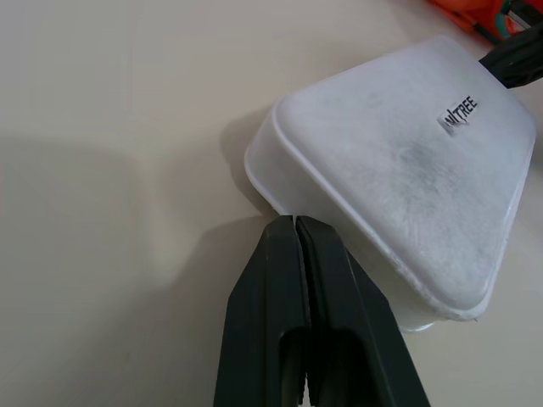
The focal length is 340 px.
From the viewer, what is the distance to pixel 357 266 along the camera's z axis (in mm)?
70

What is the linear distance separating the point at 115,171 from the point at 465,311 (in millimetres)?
101

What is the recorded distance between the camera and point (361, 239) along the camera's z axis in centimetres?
8.7

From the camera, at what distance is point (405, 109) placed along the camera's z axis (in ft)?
0.397

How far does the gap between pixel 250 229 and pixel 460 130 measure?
0.092m

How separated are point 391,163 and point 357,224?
2.6 cm

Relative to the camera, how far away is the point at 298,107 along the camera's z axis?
0.096m

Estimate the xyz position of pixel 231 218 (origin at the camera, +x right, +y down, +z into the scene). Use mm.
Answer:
(-13, 4, 106)

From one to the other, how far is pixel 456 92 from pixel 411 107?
0.133 ft

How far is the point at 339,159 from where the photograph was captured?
90 millimetres

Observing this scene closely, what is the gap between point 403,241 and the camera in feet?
0.273

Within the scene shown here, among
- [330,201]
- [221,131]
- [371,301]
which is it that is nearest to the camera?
[371,301]

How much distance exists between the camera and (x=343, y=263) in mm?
69

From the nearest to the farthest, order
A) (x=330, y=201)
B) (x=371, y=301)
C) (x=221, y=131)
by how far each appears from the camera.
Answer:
(x=371, y=301)
(x=330, y=201)
(x=221, y=131)

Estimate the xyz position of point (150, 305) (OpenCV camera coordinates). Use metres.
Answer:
(-0.030, 0.025, 0.082)

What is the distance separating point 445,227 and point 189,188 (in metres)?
0.076

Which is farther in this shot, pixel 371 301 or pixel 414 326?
pixel 414 326

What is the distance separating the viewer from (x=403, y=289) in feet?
0.281

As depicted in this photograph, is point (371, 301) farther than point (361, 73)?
No

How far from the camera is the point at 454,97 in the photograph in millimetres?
144

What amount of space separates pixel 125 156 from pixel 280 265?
0.062 meters

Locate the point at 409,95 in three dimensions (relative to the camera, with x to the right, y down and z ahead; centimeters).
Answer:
(5.3, -4.2, 12.8)

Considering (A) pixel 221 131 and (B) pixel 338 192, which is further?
(A) pixel 221 131
